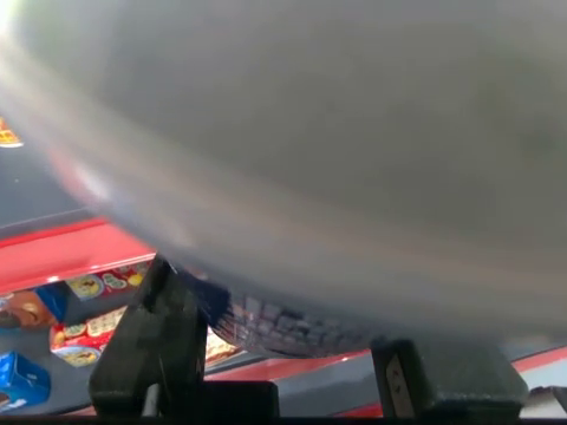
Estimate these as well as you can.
Of the two, the spot at (x=23, y=172) and the spot at (x=70, y=366), the one nearest the camera is the spot at (x=23, y=172).
The spot at (x=50, y=218) and the spot at (x=57, y=311) sit about 38.8 centimeters from each other.
The distance from the spot at (x=83, y=283) to the spot at (x=13, y=391) is 16.7 centimeters.
The spot at (x=83, y=283) is farther from the camera than the spot at (x=13, y=391) by 8.5 centimeters.
Relative to the camera, the spot at (x=113, y=262) sits at a depth of 26.4 centimeters.
